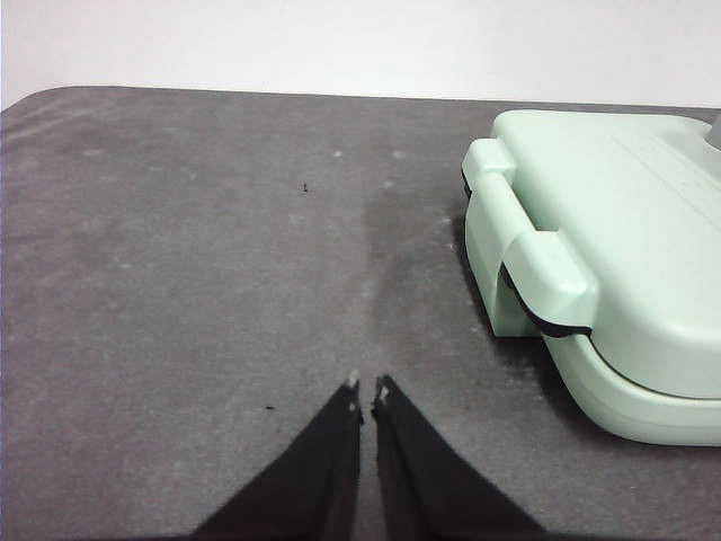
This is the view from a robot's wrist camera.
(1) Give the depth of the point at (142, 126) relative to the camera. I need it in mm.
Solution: 550
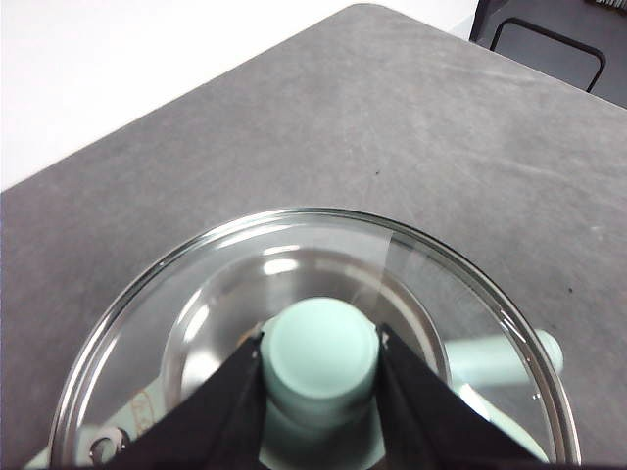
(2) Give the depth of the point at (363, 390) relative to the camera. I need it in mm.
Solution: 103
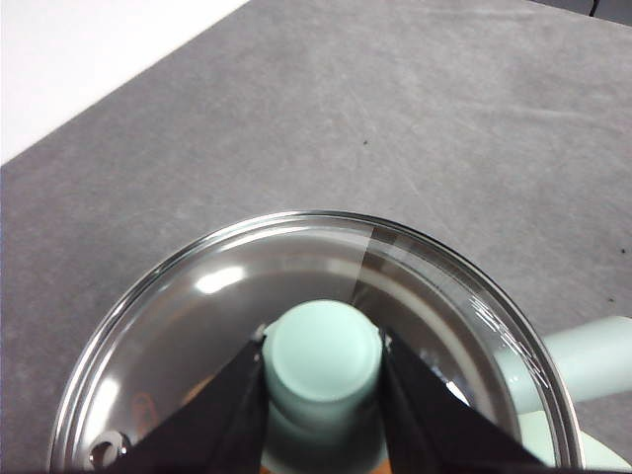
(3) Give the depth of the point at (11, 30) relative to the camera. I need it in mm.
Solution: 397
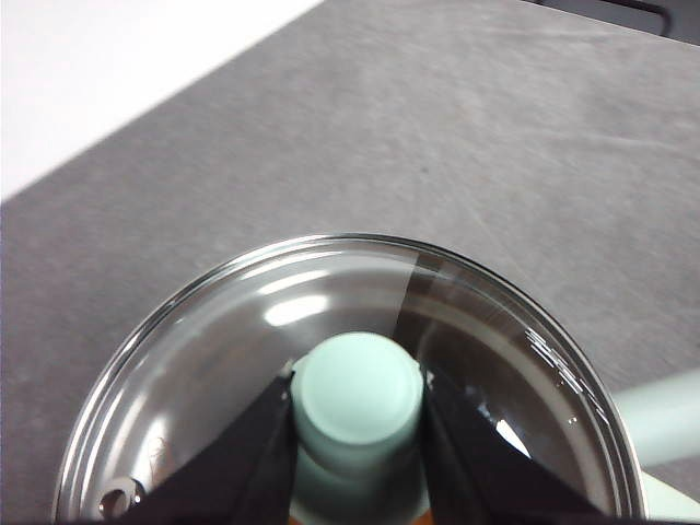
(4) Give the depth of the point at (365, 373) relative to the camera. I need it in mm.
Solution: 110
